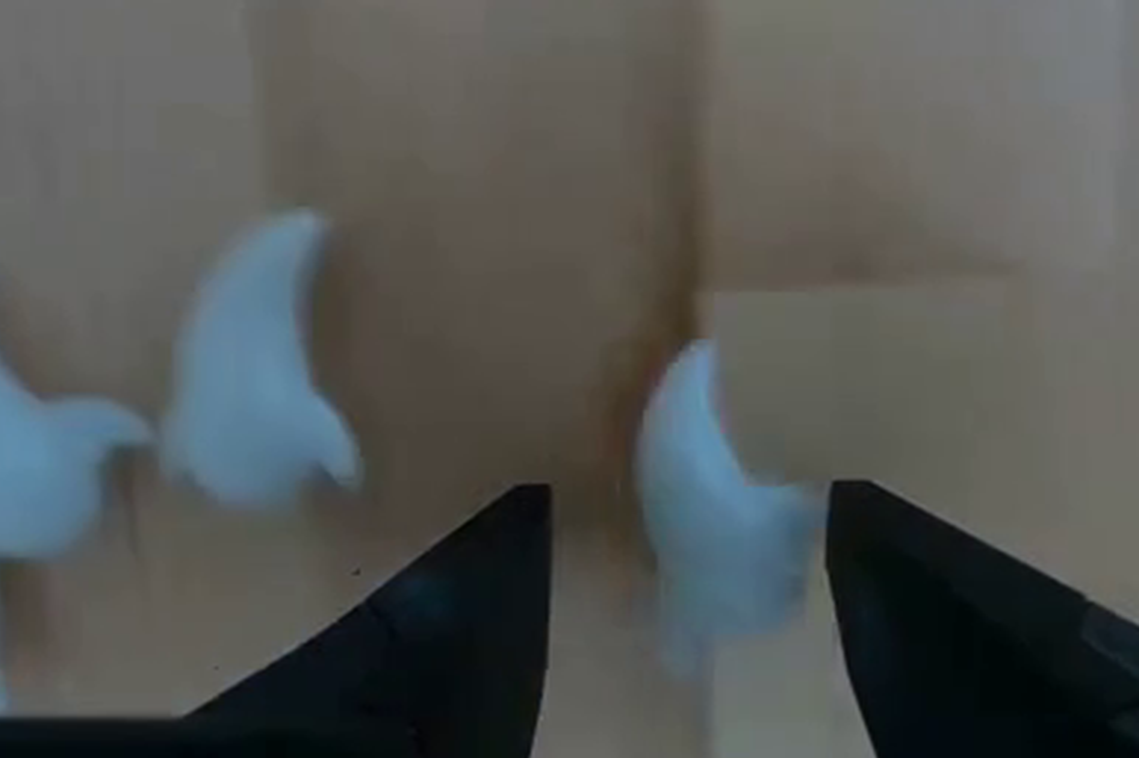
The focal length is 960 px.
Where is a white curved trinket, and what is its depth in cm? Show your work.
Pixel: (258, 435)
Endpoints: (231, 250), (268, 509)
Size in the image = sqrt((268 - 231)^2 + (509 - 250)^2) = 262 px
Real size: about 2.8 cm
Depth = focal length * real size / size in the image = 960 * 2.8 / 262 = 10.3 cm
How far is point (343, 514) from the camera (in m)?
0.11
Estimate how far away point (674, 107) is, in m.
0.10
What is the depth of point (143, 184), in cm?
9.8
